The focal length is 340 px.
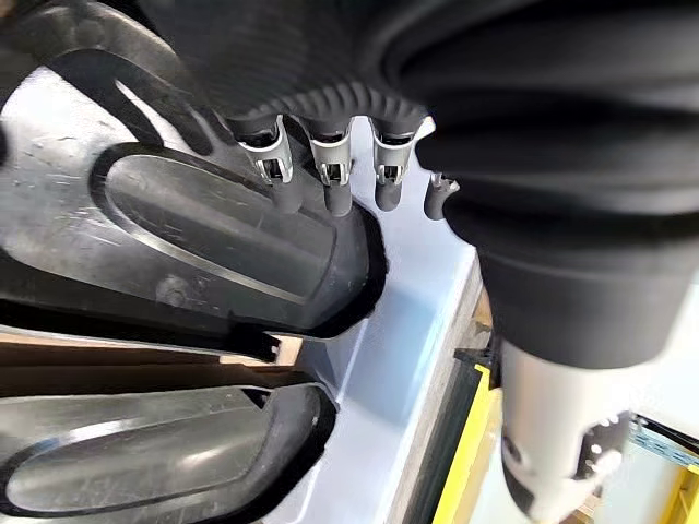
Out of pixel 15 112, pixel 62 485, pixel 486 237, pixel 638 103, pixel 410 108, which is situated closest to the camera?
pixel 638 103

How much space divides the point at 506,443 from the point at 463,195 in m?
0.058

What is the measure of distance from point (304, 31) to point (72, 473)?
0.892 ft

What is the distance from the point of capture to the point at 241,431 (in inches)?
11.77

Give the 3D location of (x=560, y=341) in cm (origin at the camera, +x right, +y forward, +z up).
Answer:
(3.6, 6.0, -1.0)

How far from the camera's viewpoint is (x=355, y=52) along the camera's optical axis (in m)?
0.063

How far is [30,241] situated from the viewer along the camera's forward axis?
6.55 inches

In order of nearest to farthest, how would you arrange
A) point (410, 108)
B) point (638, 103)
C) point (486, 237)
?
1. point (638, 103)
2. point (486, 237)
3. point (410, 108)

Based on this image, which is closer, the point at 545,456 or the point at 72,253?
the point at 545,456

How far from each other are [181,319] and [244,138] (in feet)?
0.516

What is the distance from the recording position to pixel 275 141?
5.07 inches

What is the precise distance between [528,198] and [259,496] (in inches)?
14.83

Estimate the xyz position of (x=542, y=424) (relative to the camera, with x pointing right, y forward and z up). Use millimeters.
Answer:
(38, 70, -29)

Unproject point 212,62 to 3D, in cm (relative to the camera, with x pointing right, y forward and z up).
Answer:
(-3.2, 7.6, 4.9)

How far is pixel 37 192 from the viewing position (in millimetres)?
163

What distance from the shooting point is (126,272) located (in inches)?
7.97

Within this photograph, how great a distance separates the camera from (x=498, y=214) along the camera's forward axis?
0.201 feet

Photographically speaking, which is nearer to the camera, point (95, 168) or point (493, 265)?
point (493, 265)

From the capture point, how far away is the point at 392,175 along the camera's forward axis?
0.163m

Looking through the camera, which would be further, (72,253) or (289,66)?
(72,253)

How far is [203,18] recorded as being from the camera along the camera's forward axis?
6.5 cm

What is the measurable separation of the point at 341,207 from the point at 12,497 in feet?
0.800

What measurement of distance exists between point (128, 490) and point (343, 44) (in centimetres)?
30.1
